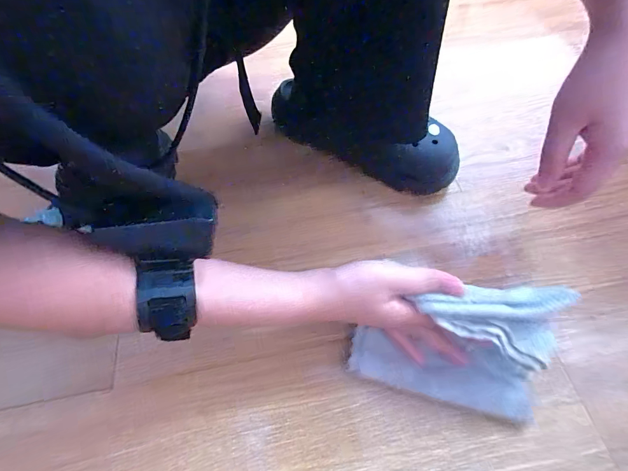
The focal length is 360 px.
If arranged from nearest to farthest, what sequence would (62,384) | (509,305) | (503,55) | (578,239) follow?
(509,305) → (62,384) → (578,239) → (503,55)

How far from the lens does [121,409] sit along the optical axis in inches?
12.62

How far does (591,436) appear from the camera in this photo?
29.8 centimetres

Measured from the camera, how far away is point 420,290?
268mm

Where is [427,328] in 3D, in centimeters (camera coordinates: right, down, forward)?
(10.1, 8.3, 31.9)

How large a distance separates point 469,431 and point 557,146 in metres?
0.243

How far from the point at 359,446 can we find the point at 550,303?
0.187m

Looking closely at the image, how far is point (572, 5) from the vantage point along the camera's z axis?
690 mm

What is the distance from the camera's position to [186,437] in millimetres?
304

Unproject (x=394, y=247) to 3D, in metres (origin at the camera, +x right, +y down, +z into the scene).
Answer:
(0.094, 0.015, 0.417)

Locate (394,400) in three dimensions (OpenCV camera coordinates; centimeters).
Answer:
(7.0, 14.3, 31.1)

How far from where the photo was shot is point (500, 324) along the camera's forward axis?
0.848 ft

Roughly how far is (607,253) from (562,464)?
22.8 cm

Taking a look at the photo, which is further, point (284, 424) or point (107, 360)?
point (107, 360)

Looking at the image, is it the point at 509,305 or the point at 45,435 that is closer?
the point at 509,305

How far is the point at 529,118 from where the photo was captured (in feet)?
1.702

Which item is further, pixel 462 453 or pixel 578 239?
pixel 578 239

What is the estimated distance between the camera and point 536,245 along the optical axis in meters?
0.396

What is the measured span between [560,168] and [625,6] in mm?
113

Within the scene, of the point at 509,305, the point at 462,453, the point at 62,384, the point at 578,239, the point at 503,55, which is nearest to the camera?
the point at 509,305

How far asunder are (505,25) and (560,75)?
0.703 feet

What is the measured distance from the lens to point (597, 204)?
0.430m
